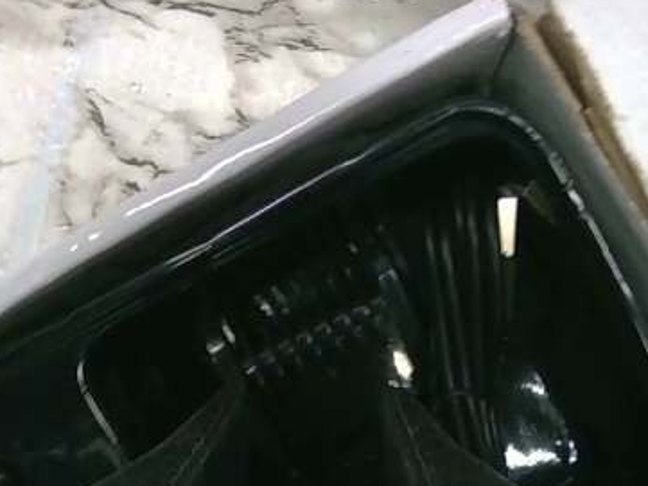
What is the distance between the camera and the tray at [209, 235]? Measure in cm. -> 15.0 centimetres
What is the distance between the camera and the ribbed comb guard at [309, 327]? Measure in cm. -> 14.9 centimetres
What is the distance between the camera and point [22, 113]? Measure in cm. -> 19.2 centimetres
